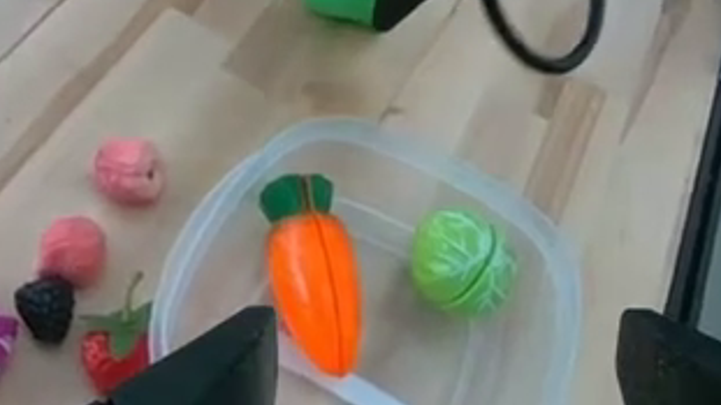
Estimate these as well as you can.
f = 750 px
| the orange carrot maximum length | 8.6 centimeters. |
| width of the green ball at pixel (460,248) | 4.7 centimeters. |
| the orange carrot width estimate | 3.6 centimeters. |
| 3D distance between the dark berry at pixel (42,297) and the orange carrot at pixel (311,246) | 11.1 centimeters. |
